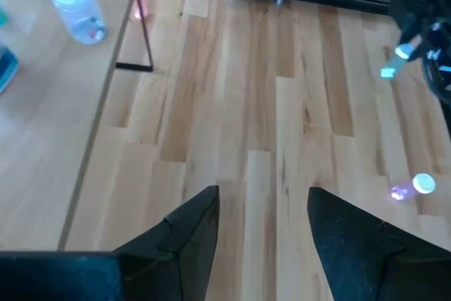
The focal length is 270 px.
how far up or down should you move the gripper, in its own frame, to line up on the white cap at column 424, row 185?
Down 0.107 m

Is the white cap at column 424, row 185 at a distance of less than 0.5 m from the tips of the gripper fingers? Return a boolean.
True

